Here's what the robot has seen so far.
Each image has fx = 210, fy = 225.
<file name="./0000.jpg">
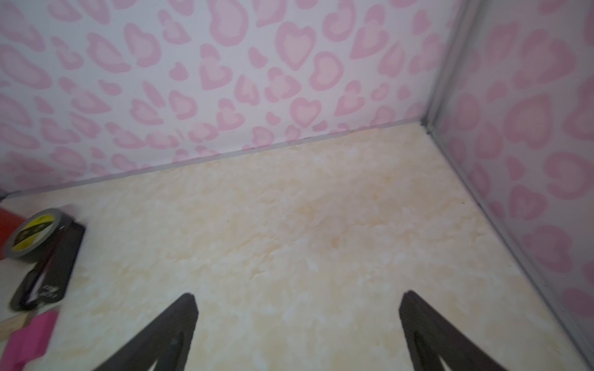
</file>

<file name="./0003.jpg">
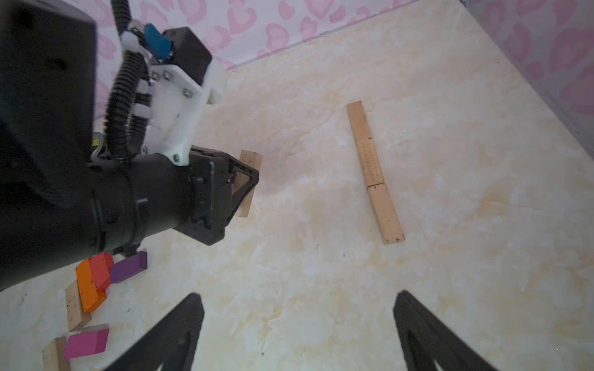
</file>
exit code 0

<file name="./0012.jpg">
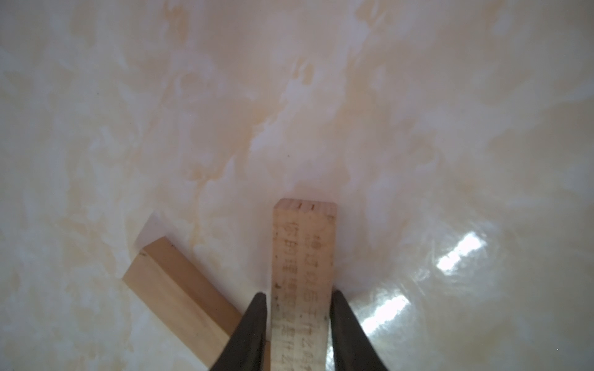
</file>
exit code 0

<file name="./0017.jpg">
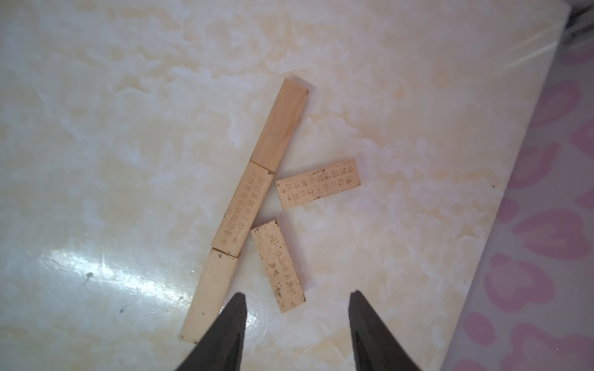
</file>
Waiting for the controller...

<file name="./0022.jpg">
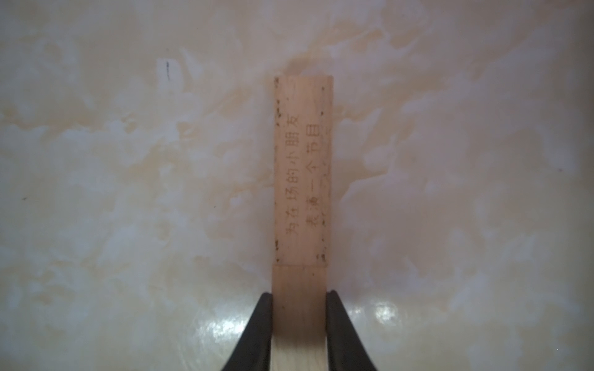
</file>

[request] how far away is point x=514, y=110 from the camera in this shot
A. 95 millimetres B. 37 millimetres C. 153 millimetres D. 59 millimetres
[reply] A. 95 millimetres
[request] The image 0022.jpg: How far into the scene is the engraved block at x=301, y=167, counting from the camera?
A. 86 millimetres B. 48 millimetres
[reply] A. 86 millimetres
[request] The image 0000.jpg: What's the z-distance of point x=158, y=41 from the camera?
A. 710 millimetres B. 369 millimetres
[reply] B. 369 millimetres
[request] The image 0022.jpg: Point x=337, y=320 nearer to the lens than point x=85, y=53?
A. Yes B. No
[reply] A. Yes
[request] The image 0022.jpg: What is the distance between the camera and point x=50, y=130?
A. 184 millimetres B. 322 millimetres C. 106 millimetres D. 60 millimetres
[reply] C. 106 millimetres
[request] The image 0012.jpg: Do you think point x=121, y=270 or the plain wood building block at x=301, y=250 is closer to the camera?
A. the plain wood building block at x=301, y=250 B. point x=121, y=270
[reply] A. the plain wood building block at x=301, y=250
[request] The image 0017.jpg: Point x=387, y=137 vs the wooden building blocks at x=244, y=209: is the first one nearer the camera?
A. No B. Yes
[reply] A. No
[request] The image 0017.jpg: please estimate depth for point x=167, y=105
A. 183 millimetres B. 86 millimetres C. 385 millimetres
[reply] A. 183 millimetres
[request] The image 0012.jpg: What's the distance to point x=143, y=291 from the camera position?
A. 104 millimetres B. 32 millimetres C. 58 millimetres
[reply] A. 104 millimetres
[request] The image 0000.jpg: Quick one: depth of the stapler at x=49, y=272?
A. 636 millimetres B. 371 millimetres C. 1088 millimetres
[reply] B. 371 millimetres
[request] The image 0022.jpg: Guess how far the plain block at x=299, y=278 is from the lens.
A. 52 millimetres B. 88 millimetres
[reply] B. 88 millimetres
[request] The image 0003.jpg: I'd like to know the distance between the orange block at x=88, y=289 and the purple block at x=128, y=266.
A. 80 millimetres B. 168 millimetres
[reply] A. 80 millimetres
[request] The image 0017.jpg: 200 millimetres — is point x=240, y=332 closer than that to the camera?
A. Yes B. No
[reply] A. Yes
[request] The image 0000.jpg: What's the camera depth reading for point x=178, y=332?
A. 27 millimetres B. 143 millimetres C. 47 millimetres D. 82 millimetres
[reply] D. 82 millimetres
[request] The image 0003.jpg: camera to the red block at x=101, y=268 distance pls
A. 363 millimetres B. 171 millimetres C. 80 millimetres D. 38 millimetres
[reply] A. 363 millimetres
